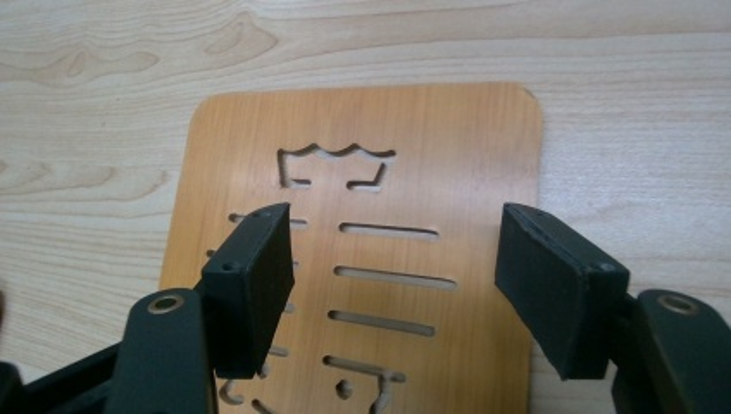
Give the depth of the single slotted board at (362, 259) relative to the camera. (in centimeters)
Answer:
13.1cm
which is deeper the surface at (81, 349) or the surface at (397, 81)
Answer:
the surface at (81, 349)
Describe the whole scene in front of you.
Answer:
A flat, tan wooden board with rounded corners lies on a light wood-grain surface. Slots and wavy shapes are cut into it. My two dark gripper fingers come in from the left and right, with nothing held between them.
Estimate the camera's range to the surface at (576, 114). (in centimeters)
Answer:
11.7cm
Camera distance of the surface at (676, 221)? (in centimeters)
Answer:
10.4cm
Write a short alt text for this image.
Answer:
Two dark gripper fingers held open above a wooden board with cut-out slots on a pale wood-grain surface.
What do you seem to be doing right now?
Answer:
I seem to be lining up my open gripper over a flat wooden board, perhaps to pick it up.
